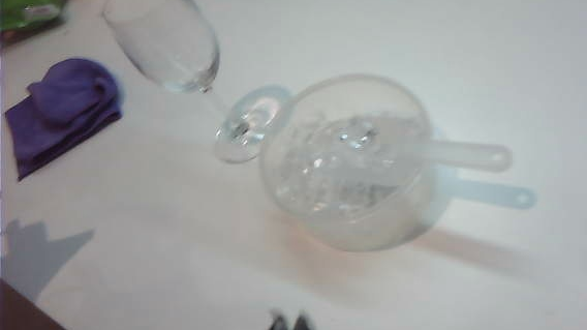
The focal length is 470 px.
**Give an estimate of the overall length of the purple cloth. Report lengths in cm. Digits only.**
16.1

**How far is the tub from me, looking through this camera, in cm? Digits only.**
40.7

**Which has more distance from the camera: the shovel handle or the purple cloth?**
purple cloth

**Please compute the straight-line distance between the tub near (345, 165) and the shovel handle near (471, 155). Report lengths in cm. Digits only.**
11.2

